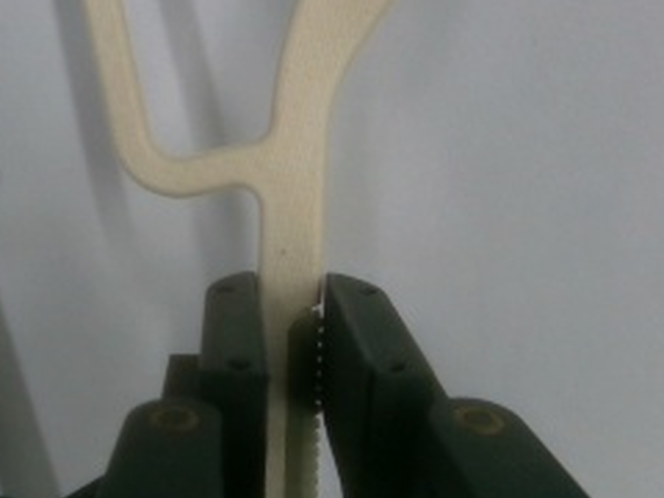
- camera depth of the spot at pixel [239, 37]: 13 cm
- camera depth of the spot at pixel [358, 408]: 8 cm
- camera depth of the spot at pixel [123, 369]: 13 cm
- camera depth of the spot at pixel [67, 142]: 12 cm
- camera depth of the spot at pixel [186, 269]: 13 cm
